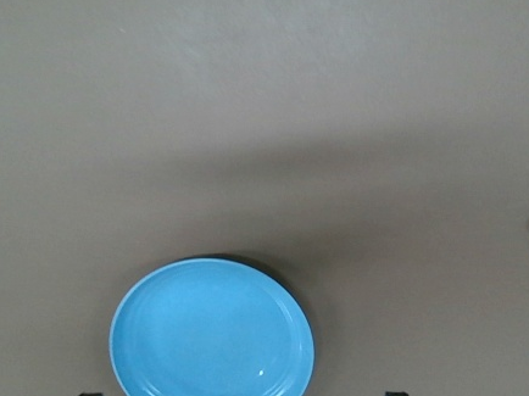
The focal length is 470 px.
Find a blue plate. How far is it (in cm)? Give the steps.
Pixel: (213, 353)
Endpoints: (110, 348), (312, 348)
Apparent size = 312 - 110 = 202 px
Physical size ≈ 19.7 cm
Distance from the camera = focal length × physical size / apparent size = 470 × 19.7 / 202 = 45.8 cm
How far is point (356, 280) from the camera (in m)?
0.458
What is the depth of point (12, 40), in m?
0.400
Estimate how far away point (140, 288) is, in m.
0.440
